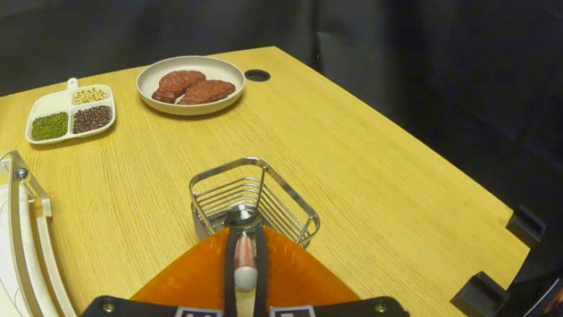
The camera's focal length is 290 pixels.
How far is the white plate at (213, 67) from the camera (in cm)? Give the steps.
True span ~ 20.0 cm
Opposite edges: (136, 85), (245, 85)
Span in pixels = 245 - 136 = 109 px
Distance from the camera = focal length * true span / span in pixels = 290 * 20.0 / 109 = 53.2 cm
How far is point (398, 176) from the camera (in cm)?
33.2
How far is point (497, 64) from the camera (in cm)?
51.6
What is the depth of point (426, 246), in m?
0.238
